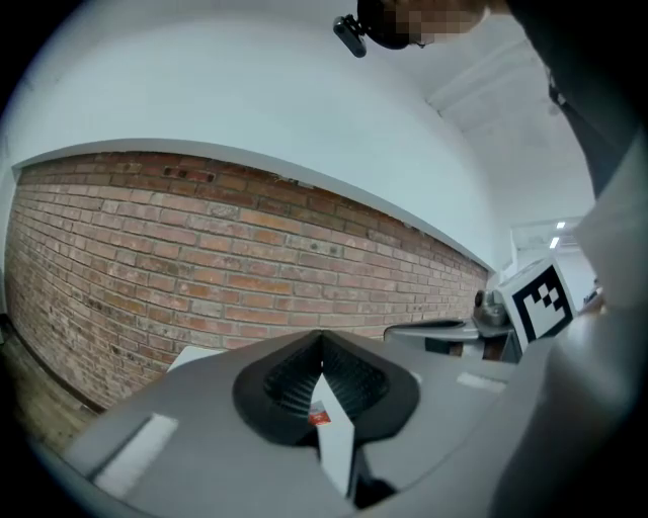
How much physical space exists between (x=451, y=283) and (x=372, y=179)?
3.563 feet

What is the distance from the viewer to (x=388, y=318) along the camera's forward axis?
72.5 centimetres

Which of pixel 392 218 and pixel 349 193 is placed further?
pixel 392 218

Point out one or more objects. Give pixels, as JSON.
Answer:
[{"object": "red packet", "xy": [317, 416]}]

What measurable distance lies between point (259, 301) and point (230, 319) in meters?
0.122

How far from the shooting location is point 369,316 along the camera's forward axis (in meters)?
0.678

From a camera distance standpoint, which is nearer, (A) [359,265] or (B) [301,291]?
(B) [301,291]

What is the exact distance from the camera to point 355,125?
0.508 m

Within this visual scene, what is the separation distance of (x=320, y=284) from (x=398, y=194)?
1.632 feet

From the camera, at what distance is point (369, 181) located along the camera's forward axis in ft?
1.708

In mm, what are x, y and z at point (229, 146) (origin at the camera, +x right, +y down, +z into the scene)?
(-272, -327, 343)

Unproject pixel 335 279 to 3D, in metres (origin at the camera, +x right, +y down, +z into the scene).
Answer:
(0.051, 0.088, 0.616)

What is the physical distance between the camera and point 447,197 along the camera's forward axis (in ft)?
2.532

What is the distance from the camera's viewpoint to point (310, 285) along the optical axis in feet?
1.892

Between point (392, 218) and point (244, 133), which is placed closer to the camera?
point (244, 133)

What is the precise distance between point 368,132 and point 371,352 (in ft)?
2.529

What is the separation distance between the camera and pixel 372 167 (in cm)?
52.9

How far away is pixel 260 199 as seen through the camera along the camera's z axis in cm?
51.1
